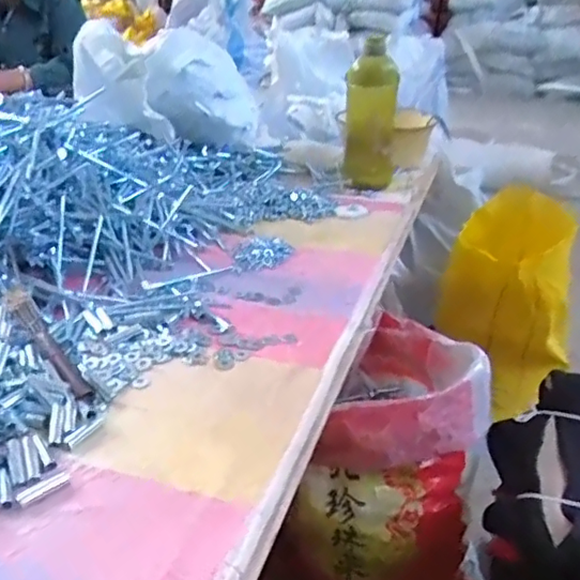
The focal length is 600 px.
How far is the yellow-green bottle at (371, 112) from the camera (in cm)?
113.0
